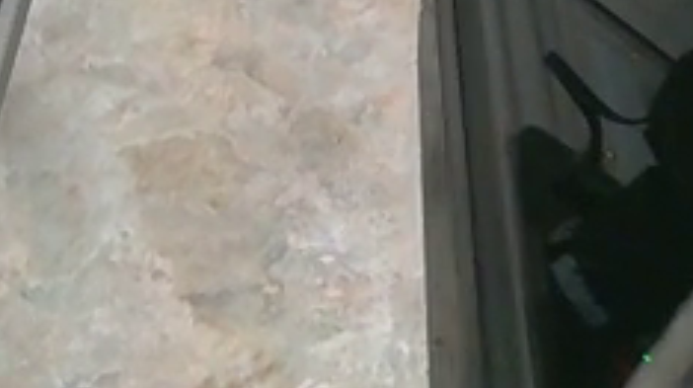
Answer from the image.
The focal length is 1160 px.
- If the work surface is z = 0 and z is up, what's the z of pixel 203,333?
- It's 0.000 metres up.
